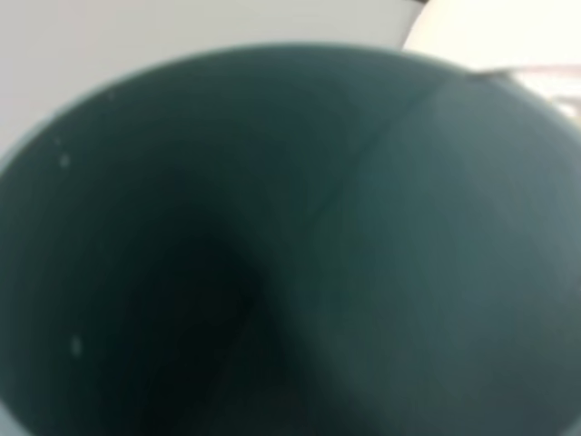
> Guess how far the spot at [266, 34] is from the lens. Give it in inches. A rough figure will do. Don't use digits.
fifteen inches
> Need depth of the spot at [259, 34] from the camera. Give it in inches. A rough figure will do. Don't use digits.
fifteen inches
